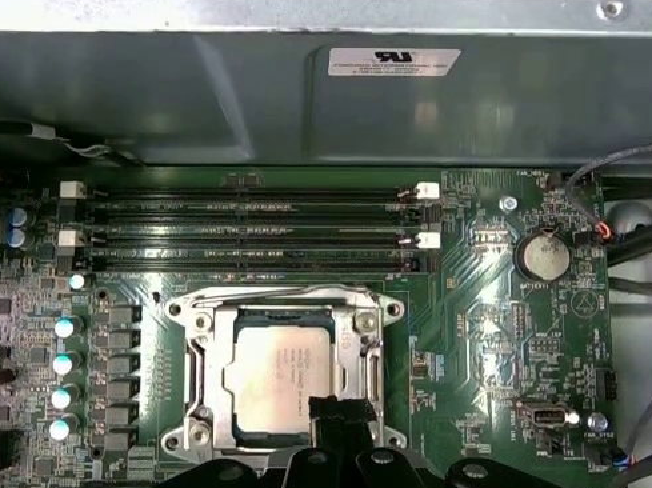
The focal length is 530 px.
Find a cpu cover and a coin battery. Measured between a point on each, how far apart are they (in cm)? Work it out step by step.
Cpu cover: at (199, 351), depth ≈ 22.1 cm
Coin battery: at (542, 254), depth ≈ 22.6 cm
Difference in the image plane ≈ 15.2 cm
Depth difference = 22.6 − 22.1 = 0.5 cm
Distance = √(difference in the image plane² + depth difference²) = √(15.2² + 0.5²) = 15.2 cm
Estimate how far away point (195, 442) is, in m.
0.22
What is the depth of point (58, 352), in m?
0.22
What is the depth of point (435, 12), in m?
0.09
